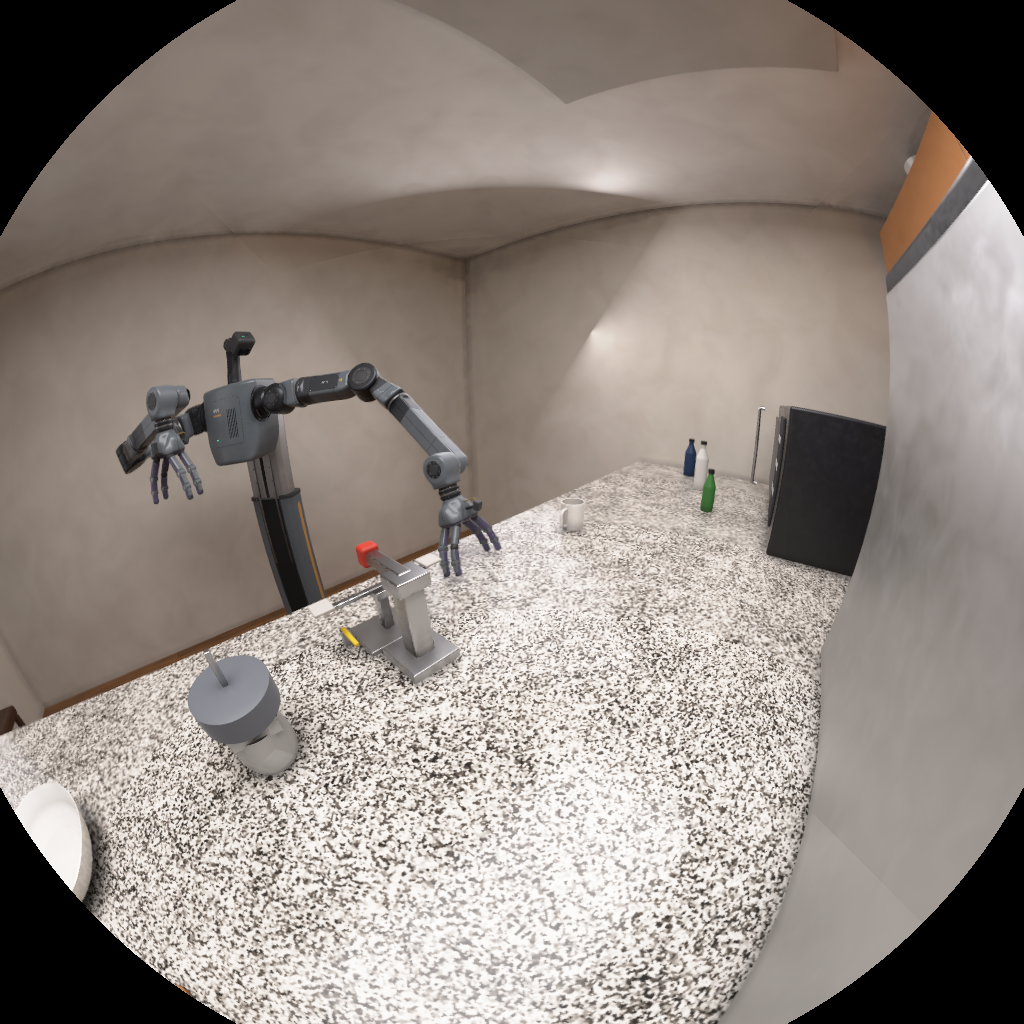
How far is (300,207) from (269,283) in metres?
0.56

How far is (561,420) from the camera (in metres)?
2.60

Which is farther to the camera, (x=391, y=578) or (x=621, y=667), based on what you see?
(x=621, y=667)

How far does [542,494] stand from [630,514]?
5.372ft

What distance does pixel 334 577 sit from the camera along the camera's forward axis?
2.49 m

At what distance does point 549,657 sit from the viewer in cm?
61.9

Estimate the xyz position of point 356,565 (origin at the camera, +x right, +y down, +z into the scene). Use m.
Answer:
(-1.263, 0.435, 2.635)

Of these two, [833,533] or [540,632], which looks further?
[833,533]

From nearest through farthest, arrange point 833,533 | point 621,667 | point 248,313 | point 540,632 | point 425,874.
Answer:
point 425,874 < point 621,667 < point 540,632 < point 833,533 < point 248,313

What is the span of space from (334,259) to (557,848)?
10.004 ft

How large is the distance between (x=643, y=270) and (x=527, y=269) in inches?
38.80

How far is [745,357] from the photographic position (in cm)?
160.4

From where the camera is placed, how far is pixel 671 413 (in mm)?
2034

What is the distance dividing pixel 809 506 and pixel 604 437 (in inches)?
67.48

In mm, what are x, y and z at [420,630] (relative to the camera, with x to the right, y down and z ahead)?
(-162, 209, 580)

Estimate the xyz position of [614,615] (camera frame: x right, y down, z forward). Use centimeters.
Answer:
(22.7, 22.9, 73.1)

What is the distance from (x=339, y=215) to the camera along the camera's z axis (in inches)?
59.05

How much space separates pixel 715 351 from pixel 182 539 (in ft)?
11.56

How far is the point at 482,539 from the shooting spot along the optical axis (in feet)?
3.39

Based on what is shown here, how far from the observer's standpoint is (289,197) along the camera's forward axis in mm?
1114

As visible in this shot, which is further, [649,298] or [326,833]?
[649,298]

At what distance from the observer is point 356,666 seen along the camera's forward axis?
0.58m

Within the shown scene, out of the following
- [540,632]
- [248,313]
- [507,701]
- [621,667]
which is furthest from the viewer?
[248,313]
